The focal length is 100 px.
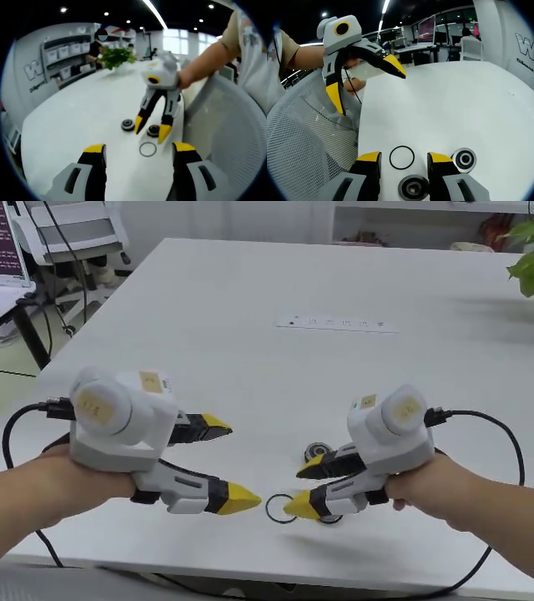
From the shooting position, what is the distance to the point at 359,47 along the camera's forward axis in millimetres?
144

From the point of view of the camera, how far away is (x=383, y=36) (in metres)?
2.907

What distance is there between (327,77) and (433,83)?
1.043 feet

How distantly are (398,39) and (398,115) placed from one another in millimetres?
4146

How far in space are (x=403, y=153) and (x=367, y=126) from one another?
0.362ft

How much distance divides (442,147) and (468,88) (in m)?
0.243

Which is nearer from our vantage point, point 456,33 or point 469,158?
point 469,158

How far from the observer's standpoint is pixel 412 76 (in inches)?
16.28

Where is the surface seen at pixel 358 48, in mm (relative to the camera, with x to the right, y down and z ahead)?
(-78, -96, 147)

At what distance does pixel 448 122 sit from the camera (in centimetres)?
17.6

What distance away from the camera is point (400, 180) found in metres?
0.104

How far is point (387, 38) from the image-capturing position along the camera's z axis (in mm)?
2971

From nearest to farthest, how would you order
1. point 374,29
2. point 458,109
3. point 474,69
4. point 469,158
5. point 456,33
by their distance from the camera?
point 469,158 < point 458,109 < point 474,69 < point 456,33 < point 374,29

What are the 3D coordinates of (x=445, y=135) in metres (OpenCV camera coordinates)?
(0.083, 0.064, 0.155)

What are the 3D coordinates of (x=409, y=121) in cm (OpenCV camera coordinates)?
(1.9, 4.6, 20.0)

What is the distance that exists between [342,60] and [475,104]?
342mm

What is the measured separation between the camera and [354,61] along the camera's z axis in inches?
7.35

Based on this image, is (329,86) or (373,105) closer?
(329,86)

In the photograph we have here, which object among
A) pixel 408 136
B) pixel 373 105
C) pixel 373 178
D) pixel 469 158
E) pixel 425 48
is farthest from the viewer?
pixel 425 48

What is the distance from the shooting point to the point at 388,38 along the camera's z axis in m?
2.962

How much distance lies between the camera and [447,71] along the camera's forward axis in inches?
16.36

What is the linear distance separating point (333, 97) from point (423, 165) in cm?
16.3

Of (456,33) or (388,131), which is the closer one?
(388,131)
